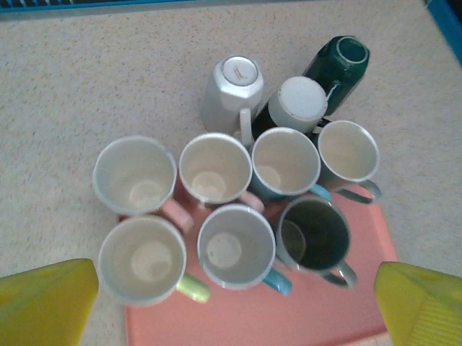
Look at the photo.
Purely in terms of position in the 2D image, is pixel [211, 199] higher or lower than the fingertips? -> higher
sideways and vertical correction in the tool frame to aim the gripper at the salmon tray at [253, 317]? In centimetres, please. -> right: 2.4 centimetres, down: 25.7 centimetres
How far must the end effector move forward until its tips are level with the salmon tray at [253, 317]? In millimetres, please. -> 169 millimetres
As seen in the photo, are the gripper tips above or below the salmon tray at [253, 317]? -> above
